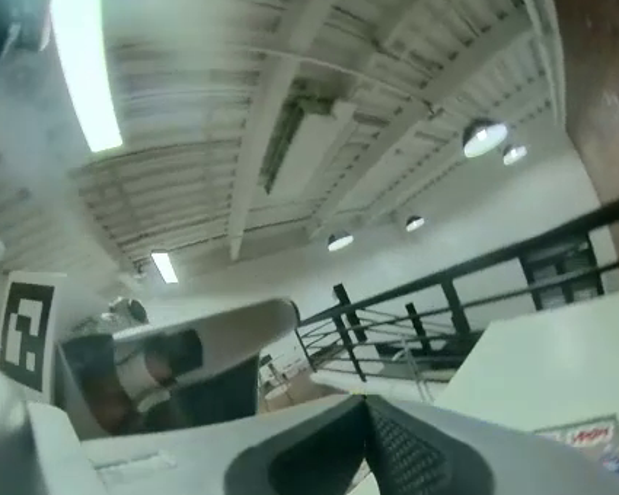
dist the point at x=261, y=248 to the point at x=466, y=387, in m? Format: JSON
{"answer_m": 5.000}

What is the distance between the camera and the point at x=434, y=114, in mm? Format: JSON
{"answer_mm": 2013}

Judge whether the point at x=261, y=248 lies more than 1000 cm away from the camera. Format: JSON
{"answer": false}

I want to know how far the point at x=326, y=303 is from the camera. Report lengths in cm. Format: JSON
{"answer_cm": 517.8}

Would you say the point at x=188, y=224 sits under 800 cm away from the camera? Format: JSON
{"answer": true}

